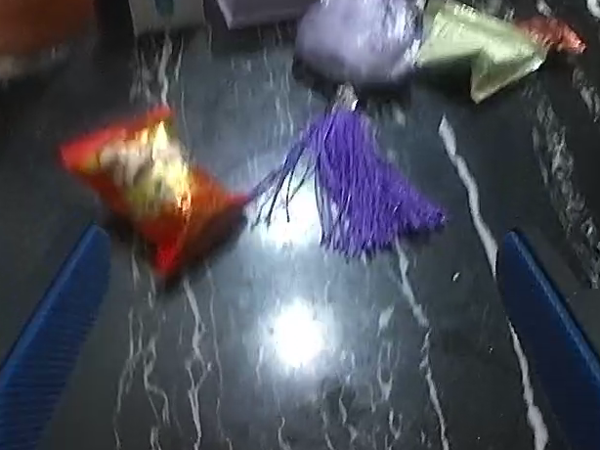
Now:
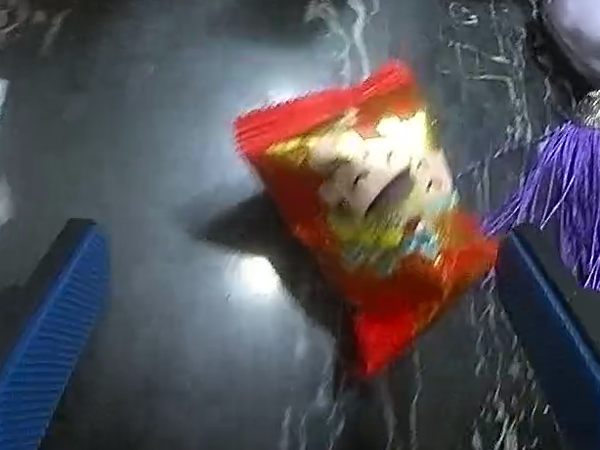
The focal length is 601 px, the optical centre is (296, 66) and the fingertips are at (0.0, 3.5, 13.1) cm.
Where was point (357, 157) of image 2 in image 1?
[123, 156]
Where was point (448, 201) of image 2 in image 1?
[181, 168]
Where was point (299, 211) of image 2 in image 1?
[111, 196]
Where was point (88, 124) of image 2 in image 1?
[9, 182]
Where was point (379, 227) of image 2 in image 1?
[142, 190]
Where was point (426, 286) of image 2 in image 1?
[176, 218]
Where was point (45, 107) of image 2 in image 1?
out of view
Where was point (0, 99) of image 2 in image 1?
out of view
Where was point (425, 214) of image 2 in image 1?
[166, 177]
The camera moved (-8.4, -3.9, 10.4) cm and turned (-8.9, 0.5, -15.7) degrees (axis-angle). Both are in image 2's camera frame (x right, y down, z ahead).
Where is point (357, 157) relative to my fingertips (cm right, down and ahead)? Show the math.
Same point in image 1: (123, 156)
Lens distortion: small
Without the rotation = (123, 156) rotated by (8.9, -0.5, 15.7) degrees = (113, 13)
Disparity in x = 113 - 357 = -244 px
Pixels from centre = 113 - 296 = -183 px
Depth = (focal length × move right - pixels from centre × move ahead) / disparity = (601 × (-8.4) - (-183) × 10.4) / (-244) = (-5048.4 - (-1903.2)) / (-244) = -3145.2 / (-244) = 12.9 cm
Right of the camera = (x - centre x) × depth / focal length = (357 - 296) × 12.9 / 601 = 1.3 cm
Down from the camera = (y - centre y) × depth / focal length = (157 - 66) × 12.9 / 601 = 2.0 cm
From the fingertips = (right, down, depth) - fingertips = (1.3, 2.0, 12.9) - (0.0, 3.5, 13.1) = (1.3, -1.5, -0.2) cm
Between the fingers? maybe
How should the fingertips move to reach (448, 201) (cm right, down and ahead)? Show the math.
Same point in image 1: (181, 168)
Lens distortion: small
Without the rotation = (181, 168) rotated by (8.9, -0.5, 15.7) degrees = (166, 40)
Disparity in x = 166 - 448 = -282 px
Pixels from centre = 166 - 296 = -130 px
Depth = (focal length × move right - pixels from centre × move ahead) / disparity = (601 × (-8.4) - (-130) × 10.4) / (-282) = (-5048.4 - (-1352)) / (-282) = -3696.4 / (-282) = 13.1 cm
Right of the camera ≈ 3.4 cm
Down from the camera ≈ 3.1 cm
From the fingertips = (right, down, depth) - fingertips = (3.4, 3.1, 13.1) - (0.0, 3.5, 13.1) = (3.4, -0.4, 0.0) cm
Between the fingers? maybe
